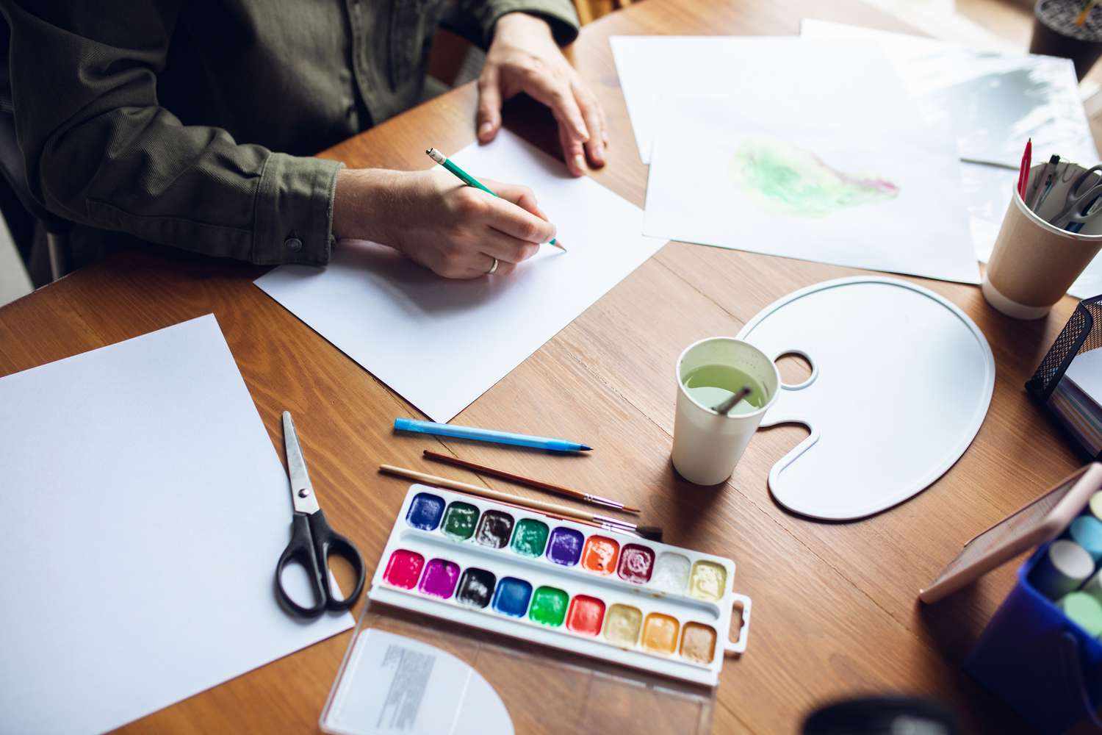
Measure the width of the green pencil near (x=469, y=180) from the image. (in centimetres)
0.8 centimeters
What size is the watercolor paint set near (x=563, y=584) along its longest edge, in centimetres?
24.9 centimeters
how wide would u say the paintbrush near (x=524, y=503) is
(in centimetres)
0.6 centimeters
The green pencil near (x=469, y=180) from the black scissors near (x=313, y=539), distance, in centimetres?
33.2 centimeters
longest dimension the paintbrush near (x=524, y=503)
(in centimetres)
20.3 centimeters
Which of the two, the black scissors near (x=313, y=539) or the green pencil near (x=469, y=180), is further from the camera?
the green pencil
